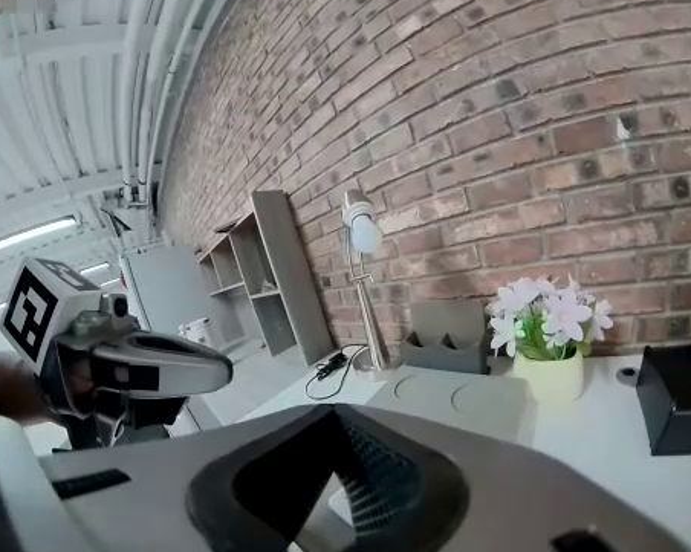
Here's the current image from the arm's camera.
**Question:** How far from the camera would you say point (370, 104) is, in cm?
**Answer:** 50 centimetres

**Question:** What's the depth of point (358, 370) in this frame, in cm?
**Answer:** 55 centimetres

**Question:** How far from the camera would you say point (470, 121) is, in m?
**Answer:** 0.38 metres

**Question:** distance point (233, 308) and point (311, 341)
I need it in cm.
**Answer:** 89 centimetres

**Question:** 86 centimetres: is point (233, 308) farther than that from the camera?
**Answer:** yes

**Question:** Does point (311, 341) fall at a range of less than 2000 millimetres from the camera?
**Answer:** yes

